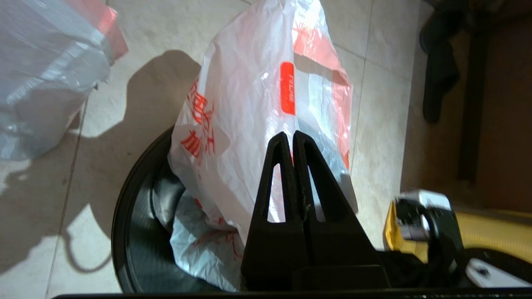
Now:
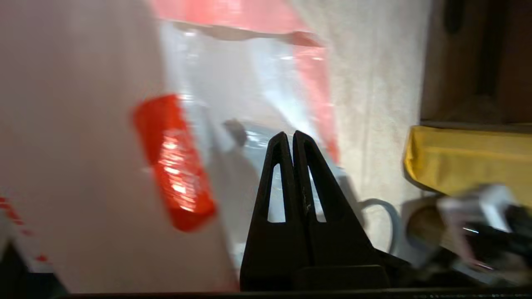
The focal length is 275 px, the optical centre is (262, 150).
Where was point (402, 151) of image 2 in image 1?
[383, 222]
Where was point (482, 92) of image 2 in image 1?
[462, 177]
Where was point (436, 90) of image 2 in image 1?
[417, 170]
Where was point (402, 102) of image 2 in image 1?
[383, 177]
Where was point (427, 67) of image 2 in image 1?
[408, 149]
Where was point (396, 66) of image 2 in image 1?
[378, 145]
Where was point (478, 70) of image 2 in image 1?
[458, 157]
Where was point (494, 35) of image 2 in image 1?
[470, 129]
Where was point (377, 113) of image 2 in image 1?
[358, 183]
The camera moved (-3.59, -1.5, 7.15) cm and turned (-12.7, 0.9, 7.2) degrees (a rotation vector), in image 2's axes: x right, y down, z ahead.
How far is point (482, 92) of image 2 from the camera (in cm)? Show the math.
Same point in image 1: (462, 177)
Lens distortion: small
With the camera's turn undone = (462, 177) rotated by (12.7, -0.9, -7.2) degrees = (456, 91)
Shift in x = 456 - 482 = -26 px
Pixels from centre = 456 - 262 = 194 px
Depth = (focal length * move right - pixels from centre * move ahead) / shift = (275 * (-3.59) - 194 * 7.15) / (-26) = (-987.25 - 1387.1) / (-26) = -2374.35 / (-26) = 91.3 cm
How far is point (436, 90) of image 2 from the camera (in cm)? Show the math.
Same point in image 1: (417, 170)
Lens distortion: small
With the camera's turn undone = (417, 170) rotated by (12.7, -0.9, -7.2) degrees = (411, 89)
Shift in x = 411 - 436 = -25 px
Pixels from centre = 411 - 262 = 149 px
Depth = (focal length * move right - pixels from centre * move ahead) / shift = (275 * (-3.59) - 149 * 7.15) / (-25) = (-987.25 - 1065.35) / (-25) = -2052.6 / (-25) = 82.1 cm
